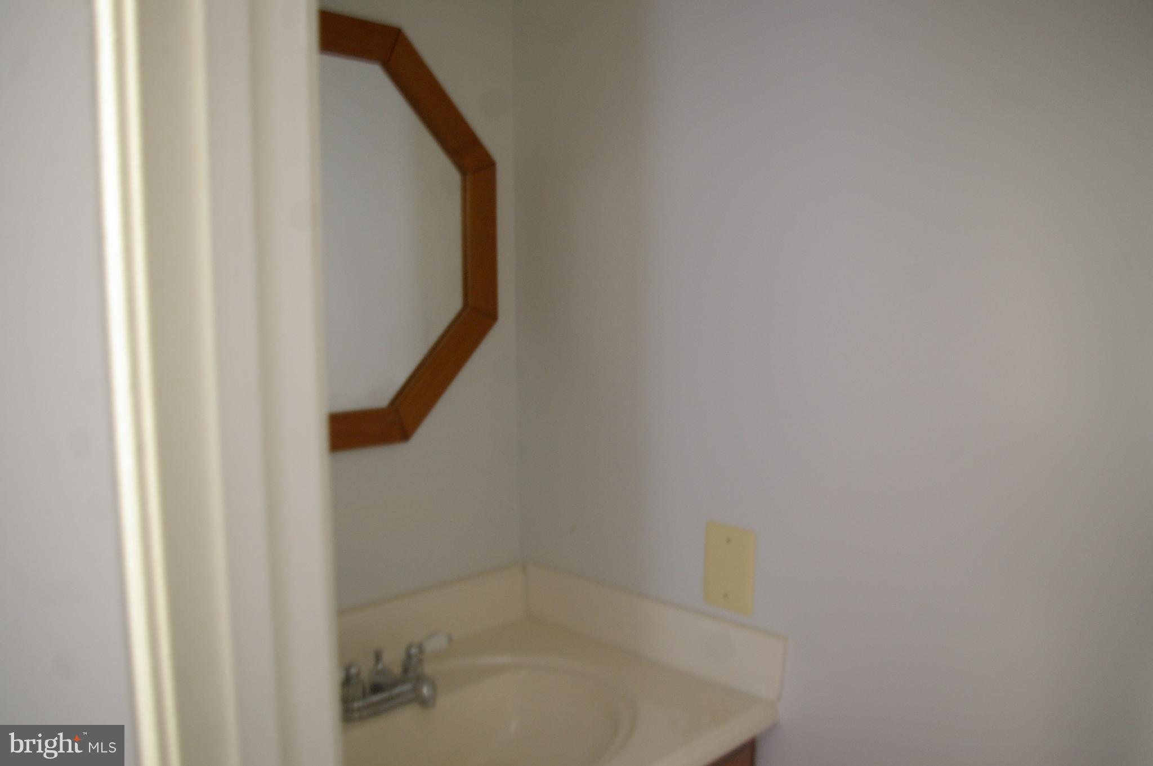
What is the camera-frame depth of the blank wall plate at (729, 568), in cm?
127.4
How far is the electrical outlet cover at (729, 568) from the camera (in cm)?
127.4
